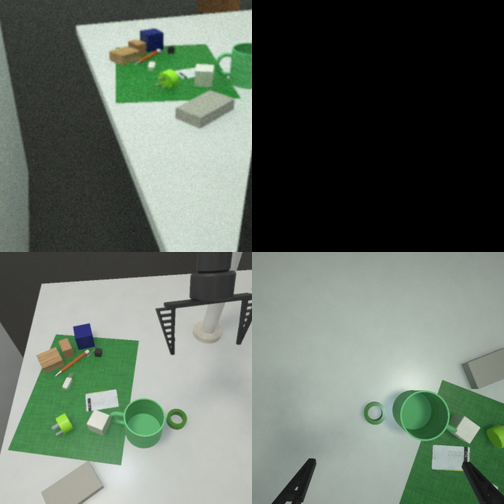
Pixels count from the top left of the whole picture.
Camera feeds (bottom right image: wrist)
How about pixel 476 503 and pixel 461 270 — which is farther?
pixel 461 270

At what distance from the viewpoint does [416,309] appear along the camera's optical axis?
0.42m

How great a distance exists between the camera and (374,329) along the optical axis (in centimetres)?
41.2

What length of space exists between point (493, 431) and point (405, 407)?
0.19 metres

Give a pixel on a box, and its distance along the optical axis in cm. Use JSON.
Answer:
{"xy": [492, 367], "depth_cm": 40.5}

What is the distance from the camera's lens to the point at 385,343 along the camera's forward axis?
16.25 inches

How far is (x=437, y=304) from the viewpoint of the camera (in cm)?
43.0

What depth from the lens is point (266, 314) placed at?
391mm

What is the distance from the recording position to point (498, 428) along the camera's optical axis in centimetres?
39.5

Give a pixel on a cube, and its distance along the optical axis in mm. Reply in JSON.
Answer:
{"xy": [463, 428], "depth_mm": 374}

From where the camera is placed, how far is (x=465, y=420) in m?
0.38

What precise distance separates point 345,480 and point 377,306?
1.322ft

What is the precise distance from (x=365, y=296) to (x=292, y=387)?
0.27 metres

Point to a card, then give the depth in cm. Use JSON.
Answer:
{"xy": [449, 457], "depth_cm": 40.9}

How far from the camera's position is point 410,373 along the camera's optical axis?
41.4 centimetres

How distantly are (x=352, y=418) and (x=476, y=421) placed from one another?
0.944 feet

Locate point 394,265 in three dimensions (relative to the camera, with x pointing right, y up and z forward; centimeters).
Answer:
(3.9, 27.0, 42.6)

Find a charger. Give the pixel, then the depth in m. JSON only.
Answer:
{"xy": [500, 436], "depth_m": 0.384}

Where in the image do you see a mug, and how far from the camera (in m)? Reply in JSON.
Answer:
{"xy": [422, 414], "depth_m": 0.406}

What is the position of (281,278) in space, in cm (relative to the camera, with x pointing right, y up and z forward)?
(-22.5, 23.2, 40.0)
